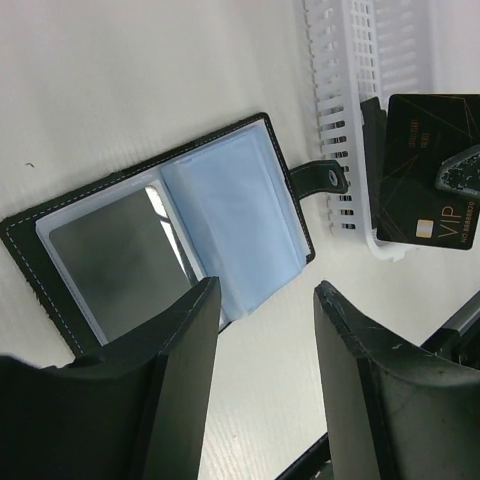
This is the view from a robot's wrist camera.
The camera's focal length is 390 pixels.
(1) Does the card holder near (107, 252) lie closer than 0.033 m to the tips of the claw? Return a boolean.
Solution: false
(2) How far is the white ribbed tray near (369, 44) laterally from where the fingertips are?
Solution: right 8.0 cm
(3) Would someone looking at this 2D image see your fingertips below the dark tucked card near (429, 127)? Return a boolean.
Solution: true
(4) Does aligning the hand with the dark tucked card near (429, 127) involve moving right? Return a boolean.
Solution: true
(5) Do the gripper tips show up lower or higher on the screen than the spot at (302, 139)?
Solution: lower
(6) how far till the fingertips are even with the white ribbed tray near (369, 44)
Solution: 22.9 cm
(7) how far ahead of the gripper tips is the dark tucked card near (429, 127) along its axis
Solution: 9.6 cm
